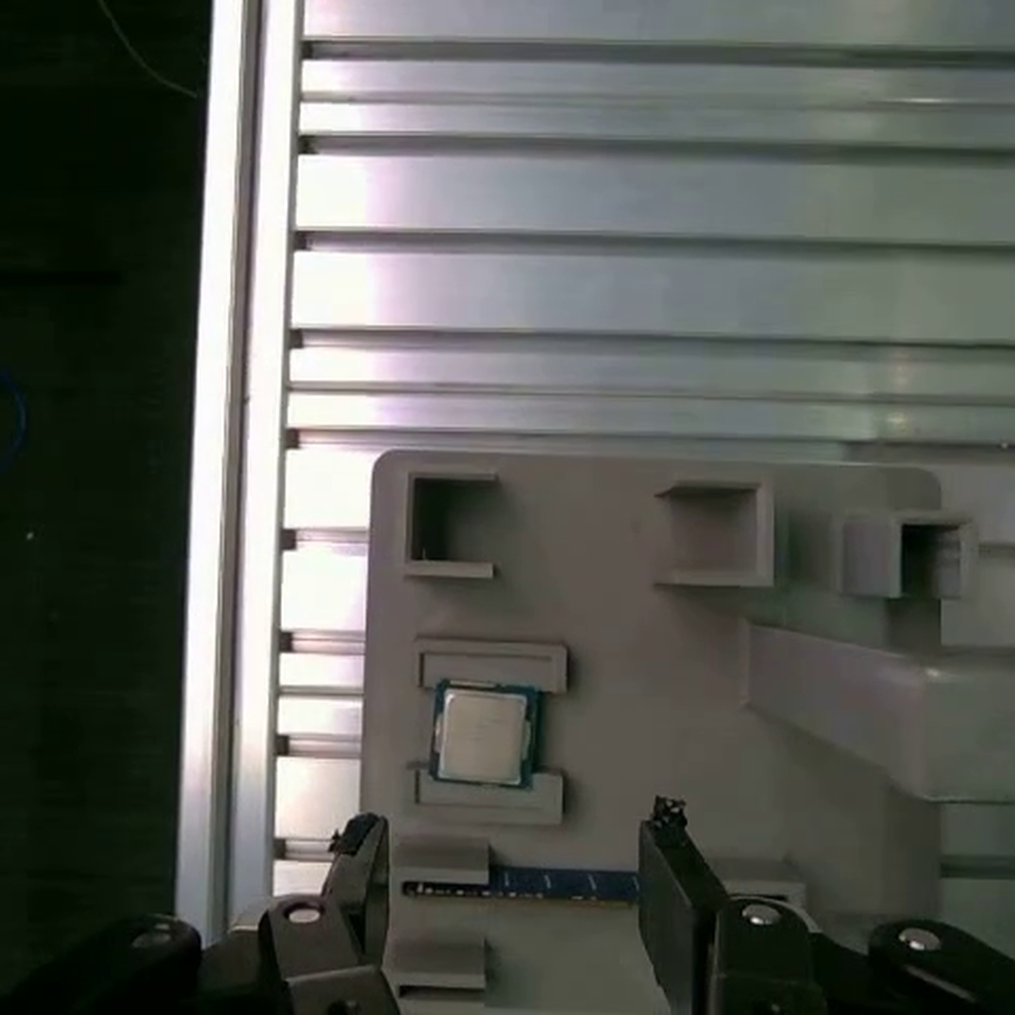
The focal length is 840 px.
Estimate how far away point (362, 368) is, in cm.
33.6
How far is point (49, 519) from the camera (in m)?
1.207
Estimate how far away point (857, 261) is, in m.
0.332
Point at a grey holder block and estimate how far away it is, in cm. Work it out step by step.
Position in the image: (948, 730)
Opposite edges: (879, 768), (898, 656)
Span in pixels = √((898 - 879)² + (768 - 656)²) = 114 px
Real span ≈ 2.6 cm
Distance from the camera = focal length × real span / span in pixels = 840 × 2.6 / 114 = 19.2 cm
